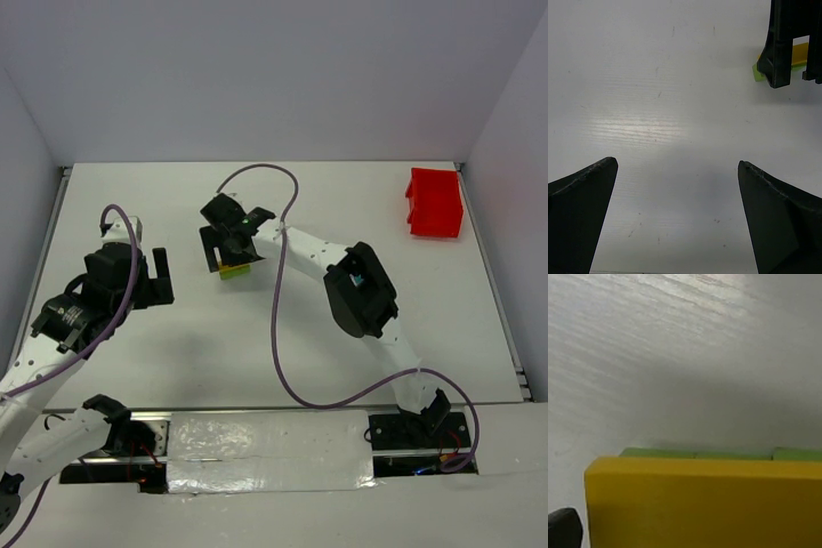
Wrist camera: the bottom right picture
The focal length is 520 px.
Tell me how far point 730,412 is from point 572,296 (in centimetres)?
6.2

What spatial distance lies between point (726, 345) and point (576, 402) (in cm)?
5.4

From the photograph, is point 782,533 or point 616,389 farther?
point 616,389

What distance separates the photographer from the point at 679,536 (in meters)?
0.143

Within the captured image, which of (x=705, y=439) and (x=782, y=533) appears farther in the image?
(x=705, y=439)

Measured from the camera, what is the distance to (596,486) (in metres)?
0.143

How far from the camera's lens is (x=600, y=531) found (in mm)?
146

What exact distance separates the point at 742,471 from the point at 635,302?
6.5 centimetres

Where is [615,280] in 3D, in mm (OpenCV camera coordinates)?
(-21, -40, 167)

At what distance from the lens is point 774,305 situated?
16.0 cm

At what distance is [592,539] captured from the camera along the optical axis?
14.7 cm

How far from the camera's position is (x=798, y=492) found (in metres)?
0.135

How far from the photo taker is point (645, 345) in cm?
17.0

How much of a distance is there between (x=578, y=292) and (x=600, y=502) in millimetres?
68

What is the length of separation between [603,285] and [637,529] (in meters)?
0.076

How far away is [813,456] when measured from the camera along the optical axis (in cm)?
16.7

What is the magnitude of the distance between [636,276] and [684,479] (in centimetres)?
6.7

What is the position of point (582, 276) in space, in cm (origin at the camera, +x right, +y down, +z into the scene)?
(-3.1, -4.1, 16.9)

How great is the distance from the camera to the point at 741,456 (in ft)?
0.570

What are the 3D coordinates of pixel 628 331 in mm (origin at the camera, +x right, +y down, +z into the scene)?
(-17, -25, 170)

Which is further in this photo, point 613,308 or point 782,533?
point 613,308
